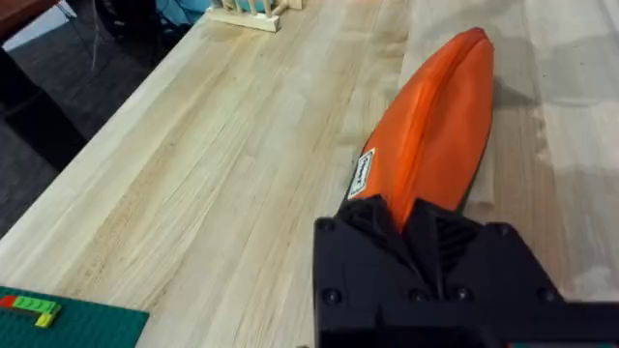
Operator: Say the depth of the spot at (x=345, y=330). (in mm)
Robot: 97 mm
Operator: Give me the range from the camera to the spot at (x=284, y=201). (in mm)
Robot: 304 mm
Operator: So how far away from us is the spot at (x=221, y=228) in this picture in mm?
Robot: 294 mm
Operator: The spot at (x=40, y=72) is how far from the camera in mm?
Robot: 2294 mm
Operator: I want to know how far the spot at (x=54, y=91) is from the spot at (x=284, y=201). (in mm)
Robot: 2427 mm
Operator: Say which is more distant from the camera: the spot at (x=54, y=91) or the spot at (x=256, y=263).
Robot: The spot at (x=54, y=91)
